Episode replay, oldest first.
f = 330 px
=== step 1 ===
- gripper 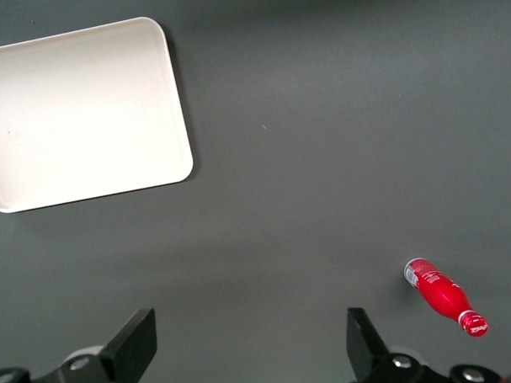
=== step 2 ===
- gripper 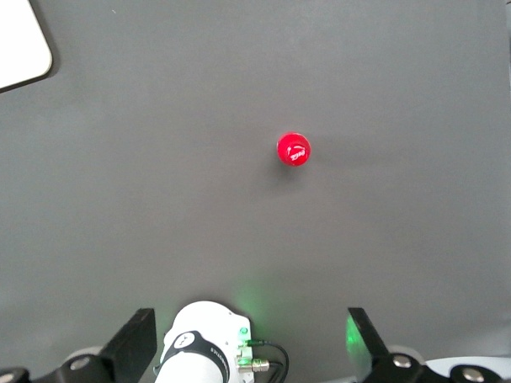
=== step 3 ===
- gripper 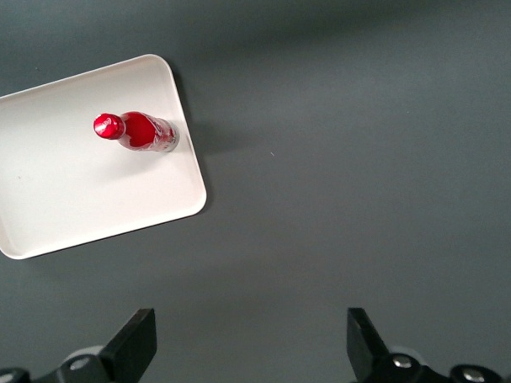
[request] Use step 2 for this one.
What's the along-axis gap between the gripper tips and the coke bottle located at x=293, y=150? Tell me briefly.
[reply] Approx. 30 centimeters.
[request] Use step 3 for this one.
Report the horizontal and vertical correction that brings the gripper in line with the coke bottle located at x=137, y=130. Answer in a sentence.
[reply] Jog 15 centimeters left and 11 centimeters up.
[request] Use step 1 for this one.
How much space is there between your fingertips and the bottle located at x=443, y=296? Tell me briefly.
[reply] About 42 centimeters from the bottle located at x=443, y=296.
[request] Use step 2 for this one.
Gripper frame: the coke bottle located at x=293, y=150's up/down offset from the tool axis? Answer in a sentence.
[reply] Offset is 9 centimeters up.
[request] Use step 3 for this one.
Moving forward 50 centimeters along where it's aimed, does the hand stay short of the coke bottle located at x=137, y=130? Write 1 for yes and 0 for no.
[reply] 0
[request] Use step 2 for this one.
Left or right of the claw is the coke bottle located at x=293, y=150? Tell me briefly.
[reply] Confirmed: right.
